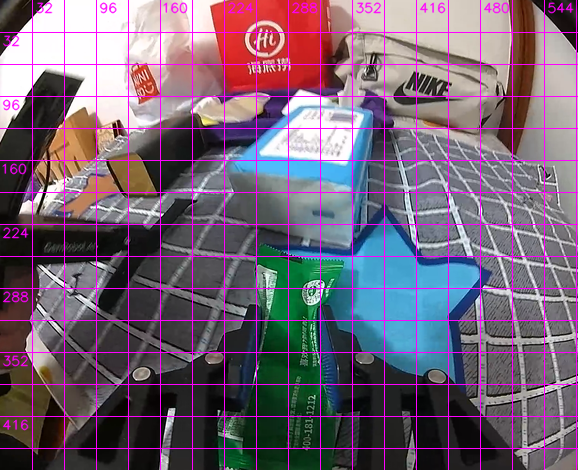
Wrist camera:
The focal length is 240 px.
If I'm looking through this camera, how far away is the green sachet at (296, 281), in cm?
13.1
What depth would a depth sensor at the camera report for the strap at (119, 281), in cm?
16.2
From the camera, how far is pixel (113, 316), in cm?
14.4
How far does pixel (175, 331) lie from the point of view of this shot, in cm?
13.6
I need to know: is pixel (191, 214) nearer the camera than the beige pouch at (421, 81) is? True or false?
true
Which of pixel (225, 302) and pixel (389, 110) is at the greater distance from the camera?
pixel (389, 110)
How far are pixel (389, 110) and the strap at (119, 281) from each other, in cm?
49.1
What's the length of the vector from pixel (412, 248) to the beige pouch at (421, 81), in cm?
37.3
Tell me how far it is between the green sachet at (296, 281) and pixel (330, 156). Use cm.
8.6
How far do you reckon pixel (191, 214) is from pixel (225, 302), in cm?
10.8
